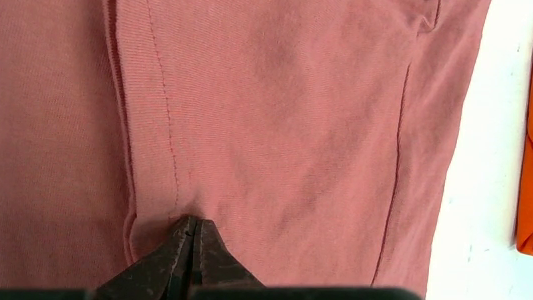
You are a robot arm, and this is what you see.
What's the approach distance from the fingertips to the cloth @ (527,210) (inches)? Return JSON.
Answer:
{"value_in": 4.8}
